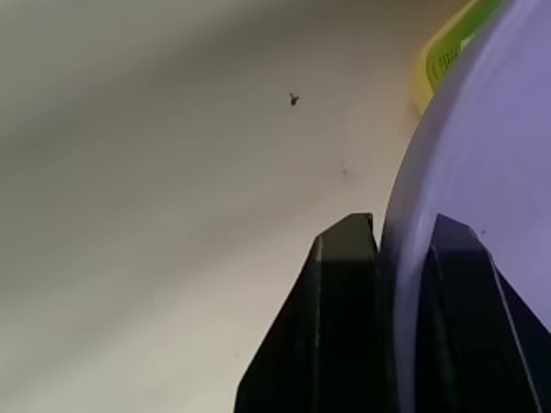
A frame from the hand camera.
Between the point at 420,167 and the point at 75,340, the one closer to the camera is the point at 420,167.
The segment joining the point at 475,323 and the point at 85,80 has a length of 8.0 inches.
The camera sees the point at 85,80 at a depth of 9.5 inches.
